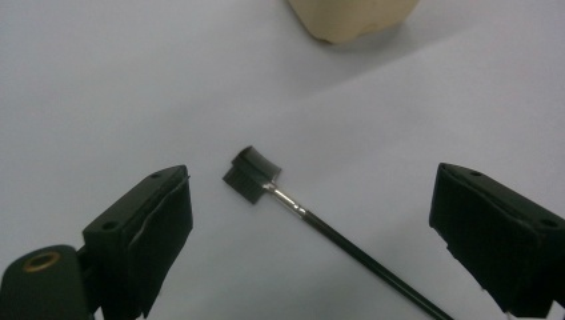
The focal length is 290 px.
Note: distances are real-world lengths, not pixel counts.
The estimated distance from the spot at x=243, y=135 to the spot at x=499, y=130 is 0.17 m.
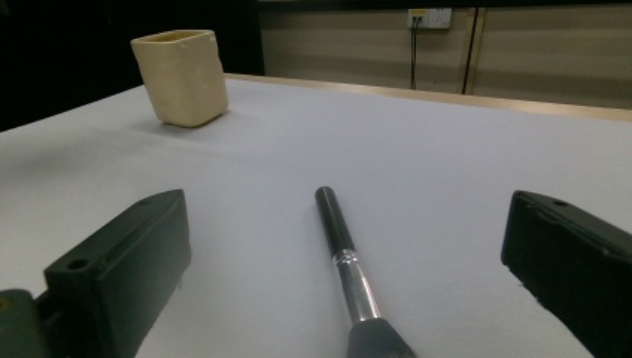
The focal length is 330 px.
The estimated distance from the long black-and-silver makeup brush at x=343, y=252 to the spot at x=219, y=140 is 0.25 m.
